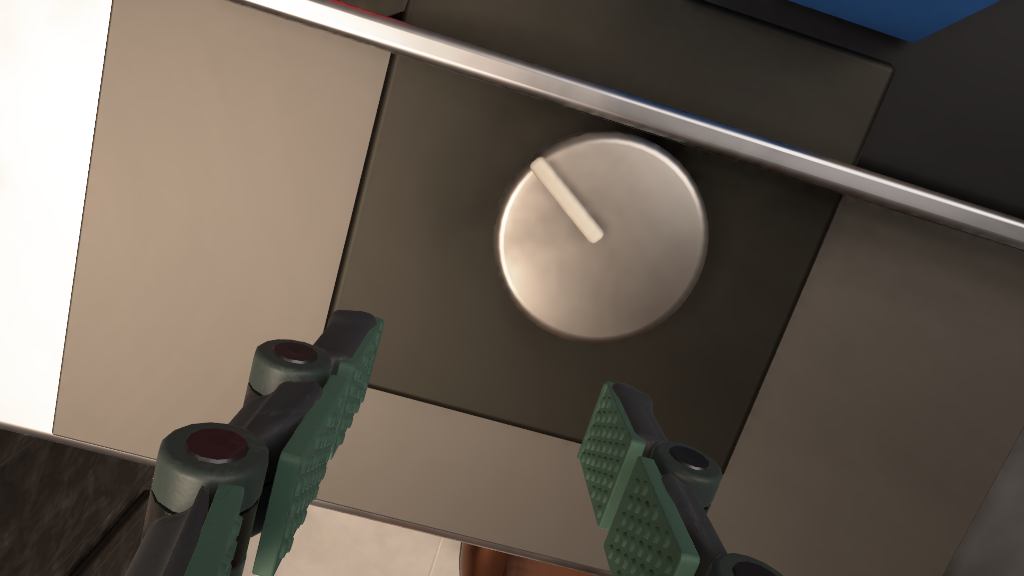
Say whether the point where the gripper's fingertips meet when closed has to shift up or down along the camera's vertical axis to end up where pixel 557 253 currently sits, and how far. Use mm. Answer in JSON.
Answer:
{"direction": "up", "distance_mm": 45}

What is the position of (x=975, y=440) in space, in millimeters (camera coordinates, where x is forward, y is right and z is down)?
(303, 202, 66)

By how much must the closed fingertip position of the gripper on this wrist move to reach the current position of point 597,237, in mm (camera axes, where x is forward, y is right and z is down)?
(66, 36, -50)

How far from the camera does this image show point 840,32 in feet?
0.827

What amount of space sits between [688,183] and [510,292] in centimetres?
7.2

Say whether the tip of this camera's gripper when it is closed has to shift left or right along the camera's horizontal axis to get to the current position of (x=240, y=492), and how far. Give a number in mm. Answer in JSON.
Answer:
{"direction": "left", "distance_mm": 32}

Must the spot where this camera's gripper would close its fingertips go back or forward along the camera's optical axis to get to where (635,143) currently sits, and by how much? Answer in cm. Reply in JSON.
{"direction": "forward", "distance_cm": 6.3}

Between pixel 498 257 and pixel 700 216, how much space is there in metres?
0.071

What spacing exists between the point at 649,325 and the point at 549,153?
0.071 m

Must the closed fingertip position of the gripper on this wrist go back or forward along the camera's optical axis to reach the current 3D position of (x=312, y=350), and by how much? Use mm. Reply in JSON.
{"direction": "back", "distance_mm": 21}

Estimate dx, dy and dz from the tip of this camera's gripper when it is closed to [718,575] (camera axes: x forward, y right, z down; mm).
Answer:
(-54, 41, 14)

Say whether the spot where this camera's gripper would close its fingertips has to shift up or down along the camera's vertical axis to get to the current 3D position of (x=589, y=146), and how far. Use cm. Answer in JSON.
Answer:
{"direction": "up", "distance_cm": 8.0}

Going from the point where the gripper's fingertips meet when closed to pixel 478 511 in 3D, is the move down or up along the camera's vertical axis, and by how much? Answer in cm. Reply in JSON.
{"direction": "down", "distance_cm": 6.6}

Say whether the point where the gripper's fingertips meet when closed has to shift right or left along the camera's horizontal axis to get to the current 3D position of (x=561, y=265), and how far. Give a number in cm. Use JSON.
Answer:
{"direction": "right", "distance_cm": 2.4}

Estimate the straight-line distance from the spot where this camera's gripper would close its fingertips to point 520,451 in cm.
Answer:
13.6

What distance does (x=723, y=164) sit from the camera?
10.31 inches

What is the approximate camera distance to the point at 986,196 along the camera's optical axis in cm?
27.0

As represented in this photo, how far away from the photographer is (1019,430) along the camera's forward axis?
0.302m

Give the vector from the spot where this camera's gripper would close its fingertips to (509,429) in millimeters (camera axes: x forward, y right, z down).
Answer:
(128, 6, 27)

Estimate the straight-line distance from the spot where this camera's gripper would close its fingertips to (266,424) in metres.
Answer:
0.061
